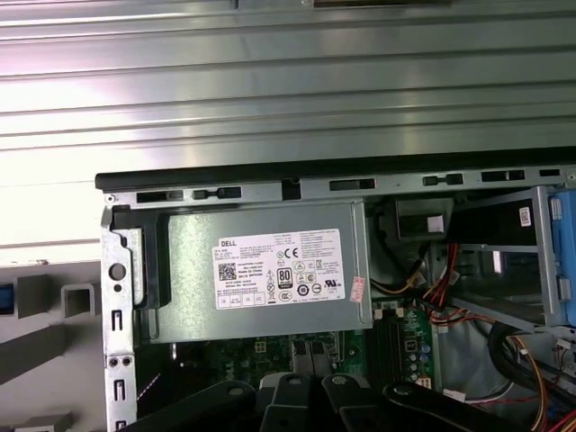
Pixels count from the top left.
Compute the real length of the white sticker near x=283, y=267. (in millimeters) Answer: 77 millimeters, roughly.
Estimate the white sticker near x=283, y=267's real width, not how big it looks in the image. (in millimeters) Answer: Maybe 42 millimeters.
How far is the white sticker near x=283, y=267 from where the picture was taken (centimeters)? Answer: Estimated at 21.4 centimeters.
